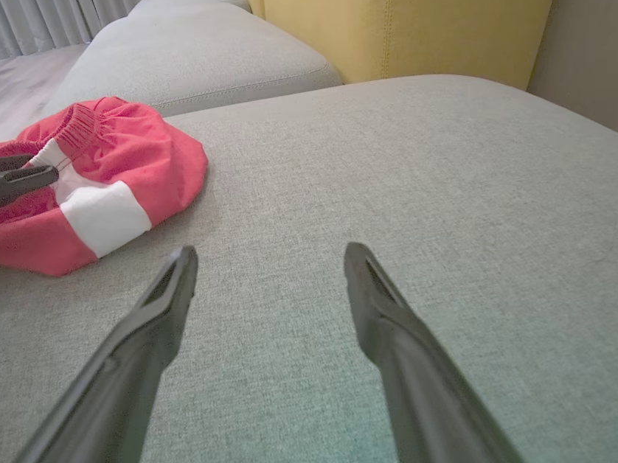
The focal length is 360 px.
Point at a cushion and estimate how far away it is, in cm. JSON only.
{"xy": [200, 58], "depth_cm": 67.7}
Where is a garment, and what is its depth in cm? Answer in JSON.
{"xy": [128, 161], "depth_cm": 22.9}
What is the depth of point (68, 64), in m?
2.606
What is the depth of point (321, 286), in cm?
19.1
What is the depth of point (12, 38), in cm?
317.0
